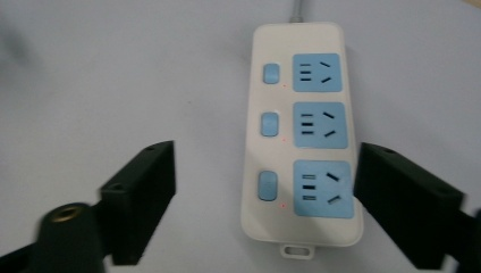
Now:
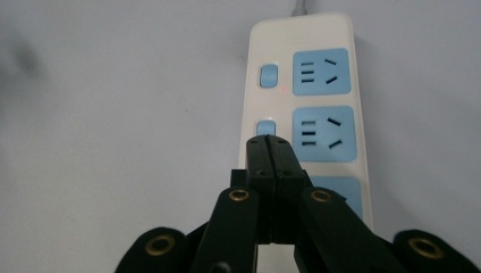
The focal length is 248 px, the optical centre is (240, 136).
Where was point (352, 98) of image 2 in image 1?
[343, 96]
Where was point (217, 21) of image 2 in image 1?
[218, 21]
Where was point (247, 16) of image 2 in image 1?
[247, 19]
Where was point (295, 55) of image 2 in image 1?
[294, 56]
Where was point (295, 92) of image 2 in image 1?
[295, 89]
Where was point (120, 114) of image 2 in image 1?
[123, 103]
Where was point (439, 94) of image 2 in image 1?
[411, 97]
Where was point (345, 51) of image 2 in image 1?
[337, 56]
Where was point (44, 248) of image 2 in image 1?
hidden
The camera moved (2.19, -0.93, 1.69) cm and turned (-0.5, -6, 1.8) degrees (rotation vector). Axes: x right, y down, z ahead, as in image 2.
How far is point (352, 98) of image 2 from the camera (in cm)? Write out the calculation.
Match in image 1: (343, 96)
Lens distortion: small
Without the rotation = (343, 96) rotated by (0.5, 6, -1.8) degrees = (374, 88)
Parallax in x = 374 - 352 = 22 px
Pixels from centre = 374 - 240 = 134 px
Depth = (focal length * move right - pixels from centre * move ahead) / parallax = (248 * 2.19 - 134 * 1.69) / 22 = (543.12 - 226.46) / 22 = 316.66 / 22 = 14.4 cm
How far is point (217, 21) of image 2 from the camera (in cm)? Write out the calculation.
Match in image 1: (218, 21)
Lens distortion: small
Without the rotation = (218, 21) rotated by (0.5, 6, -1.8) degrees = (240, 19)
Parallax in x = 240 - 217 = 23 px
Pixels from centre = 240 - 240 = 0 px
Depth = (focal length * move right - pixels from centre * move ahead) / parallax = (248 * 2.19 - 0 * 1.69) / 23 = (543.12 - 0) / 23 = 543.12 / 23 = 23.6 cm
